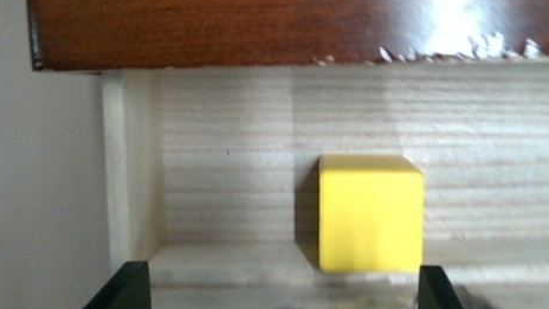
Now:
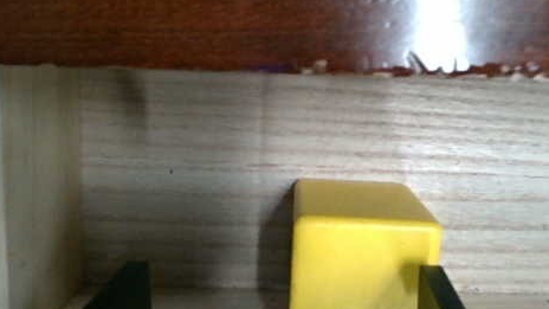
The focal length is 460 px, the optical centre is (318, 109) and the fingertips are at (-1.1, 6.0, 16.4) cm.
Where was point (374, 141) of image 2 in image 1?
[377, 123]
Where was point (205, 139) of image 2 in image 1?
[251, 127]
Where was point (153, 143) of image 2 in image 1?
[214, 133]
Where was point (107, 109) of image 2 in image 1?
[180, 109]
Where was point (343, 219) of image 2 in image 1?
[353, 170]
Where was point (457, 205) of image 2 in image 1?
[443, 170]
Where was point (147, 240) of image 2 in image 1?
[211, 206]
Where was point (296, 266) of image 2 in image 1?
[322, 208]
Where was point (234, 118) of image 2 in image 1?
[272, 111]
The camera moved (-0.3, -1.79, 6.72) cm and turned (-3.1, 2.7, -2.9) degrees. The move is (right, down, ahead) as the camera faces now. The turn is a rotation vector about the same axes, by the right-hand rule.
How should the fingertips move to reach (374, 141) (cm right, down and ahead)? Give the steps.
In image 1: (377, 123)
Lens distortion: small
Corrected for the turn = (377, 123) rotated by (3.1, -2.7, 2.9) degrees = (355, 101)
Shift in y = 101 − 141 = -40 px
Pixels from centre = 101 − 109 = -8 px
Depth = (focal length × move down − pixels from centre × move ahead) ÷ shift = (460 × (-1.79) − (-8) × 6.72) ÷ (-40) = (-823.4 − (-53.76)) ÷ (-40) = -769.64 ÷ (-40) = 19.2 cm
Right of the camera = (x − centre x) × depth ÷ focal length = (374 − 318) × 19.2 ÷ 460 = 2.3 cm
Down from the camera = (y − centre y) × depth ÷ focal length = (141 − 109) × 19.2 ÷ 460 = 1.3 cm
Offset = (right, down, depth) − fingertips = (2.3, 1.3, 19.2) − (-1.1, 6.0, 16.4) = (3.4, -4.7, 2.8) cm
Is that point where the fingertips would close? no
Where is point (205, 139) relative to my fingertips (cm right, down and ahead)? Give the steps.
In image 1: (251, 127)
Lens distortion: small
Corrected for the turn = (251, 127) rotated by (3.1, -2.7, 2.9) degrees = (229, 98)
Shift in y = 98 − 139 = -41 px
Pixels from centre = 98 − 109 = -11 px
Depth = (focal length × move down − pixels from centre × move ahead) ÷ shift = (460 × (-1.79) − (-11) × 6.72) ÷ (-41) = (-823.4 − (-73.92)) ÷ (-41) = -749.48 ÷ (-41) = 18.3 cm
Right of the camera = (x − centre x) × depth ÷ focal length = (205 − 318) × 18.3 ÷ 460 = -4.5 cm
Down from the camera = (y − centre y) × depth ÷ focal length = (139 − 109) × 18.3 ÷ 460 = 1.2 cm
Offset = (right, down, depth) − fingertips = (-4.5, 1.2, 18.3) − (-1.1, 6.0, 16.4) = (-3.4, -4.8, 1.9) cm
Is that point where the fingertips would close? no
